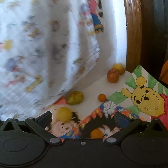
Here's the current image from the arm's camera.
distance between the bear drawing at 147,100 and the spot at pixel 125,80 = 15.4cm.
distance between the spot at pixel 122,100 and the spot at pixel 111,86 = 9.8cm.
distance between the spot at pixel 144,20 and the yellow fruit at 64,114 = 51.8cm.
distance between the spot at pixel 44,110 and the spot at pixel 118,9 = 55.6cm.
